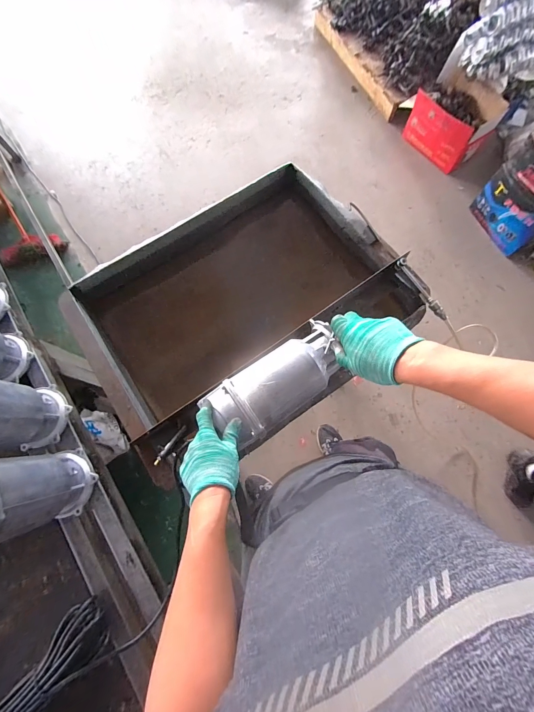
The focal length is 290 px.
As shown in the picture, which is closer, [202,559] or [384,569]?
[384,569]

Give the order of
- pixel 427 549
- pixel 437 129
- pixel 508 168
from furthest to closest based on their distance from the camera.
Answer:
1. pixel 437 129
2. pixel 508 168
3. pixel 427 549

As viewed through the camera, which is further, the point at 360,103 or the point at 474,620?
the point at 360,103

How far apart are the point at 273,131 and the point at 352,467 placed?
2.17 meters

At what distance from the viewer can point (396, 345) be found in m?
0.41

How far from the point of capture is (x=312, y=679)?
19.0cm

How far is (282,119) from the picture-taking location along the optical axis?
2004 mm

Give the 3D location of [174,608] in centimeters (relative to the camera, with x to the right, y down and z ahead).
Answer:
(-10.9, 29.6, 34.6)

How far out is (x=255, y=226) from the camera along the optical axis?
935 millimetres

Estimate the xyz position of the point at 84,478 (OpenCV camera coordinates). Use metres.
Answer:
(-0.374, 0.251, 0.603)

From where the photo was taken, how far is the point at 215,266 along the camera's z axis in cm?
94.2

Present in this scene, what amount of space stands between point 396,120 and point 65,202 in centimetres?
223.5

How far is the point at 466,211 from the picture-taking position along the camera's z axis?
1768 mm

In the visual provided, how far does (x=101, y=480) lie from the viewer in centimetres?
63.4

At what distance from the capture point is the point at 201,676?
304 mm

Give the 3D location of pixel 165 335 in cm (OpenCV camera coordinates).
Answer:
(-31.3, -6.4, 90.8)

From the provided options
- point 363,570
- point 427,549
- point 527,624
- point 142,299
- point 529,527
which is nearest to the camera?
point 527,624

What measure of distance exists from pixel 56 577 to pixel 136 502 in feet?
2.44

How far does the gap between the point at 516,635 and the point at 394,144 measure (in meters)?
2.41

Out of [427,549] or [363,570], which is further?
[363,570]

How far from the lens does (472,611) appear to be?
0.554ft

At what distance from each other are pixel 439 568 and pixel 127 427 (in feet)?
2.03

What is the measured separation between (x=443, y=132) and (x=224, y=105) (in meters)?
1.43
